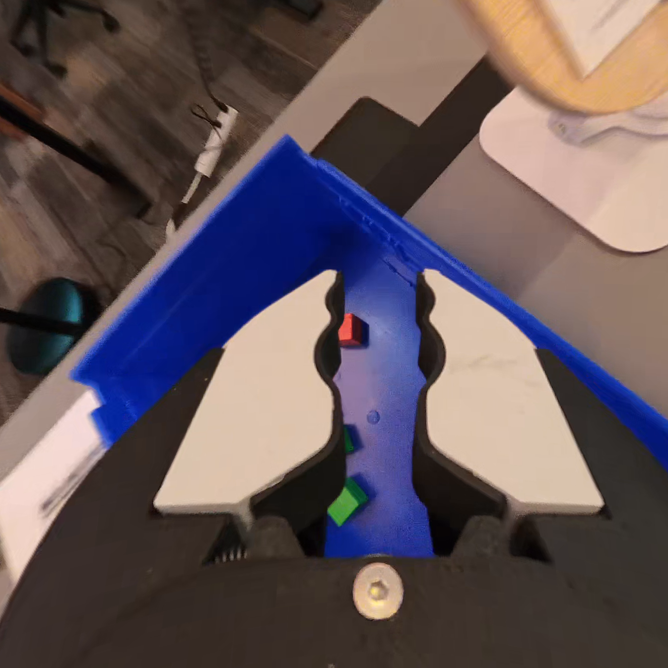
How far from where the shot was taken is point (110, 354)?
29.4 cm

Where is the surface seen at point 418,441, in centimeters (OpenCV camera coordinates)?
(1.6, 1.9, 7.3)

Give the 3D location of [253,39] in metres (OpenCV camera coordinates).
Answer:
(-0.324, -1.233, 1.671)

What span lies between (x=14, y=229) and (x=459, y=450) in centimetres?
246.8

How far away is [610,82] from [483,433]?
12.8 centimetres

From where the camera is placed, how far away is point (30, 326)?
1.547 meters

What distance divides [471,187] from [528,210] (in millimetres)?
49

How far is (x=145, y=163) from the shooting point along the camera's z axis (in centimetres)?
175.5

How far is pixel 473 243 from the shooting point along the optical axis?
0.973 feet

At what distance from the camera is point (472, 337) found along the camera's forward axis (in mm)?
93

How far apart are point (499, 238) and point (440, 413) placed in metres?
0.253

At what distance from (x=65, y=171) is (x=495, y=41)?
7.621ft

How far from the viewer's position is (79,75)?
2.113m

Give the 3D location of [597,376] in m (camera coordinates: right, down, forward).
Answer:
(0.112, 0.018, 0.159)

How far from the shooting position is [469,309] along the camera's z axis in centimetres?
10.2

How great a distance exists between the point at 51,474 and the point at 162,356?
0.196m

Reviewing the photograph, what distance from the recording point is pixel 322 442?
0.074 m

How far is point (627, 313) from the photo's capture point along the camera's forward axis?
0.799 feet
